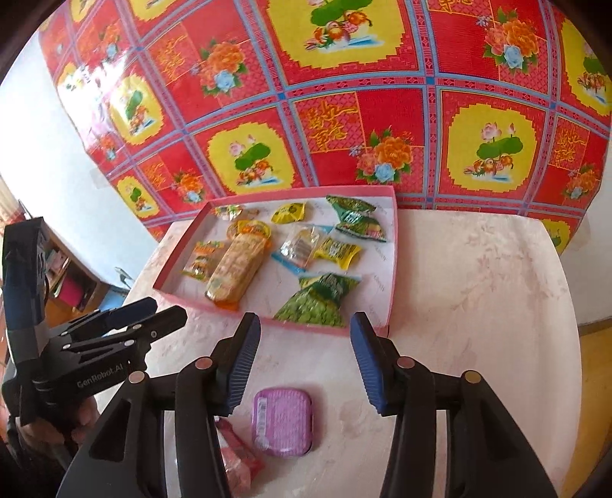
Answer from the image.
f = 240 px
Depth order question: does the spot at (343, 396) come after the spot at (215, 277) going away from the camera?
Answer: no
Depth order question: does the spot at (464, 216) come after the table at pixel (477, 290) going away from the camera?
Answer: yes
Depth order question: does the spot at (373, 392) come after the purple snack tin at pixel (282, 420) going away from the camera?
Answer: no
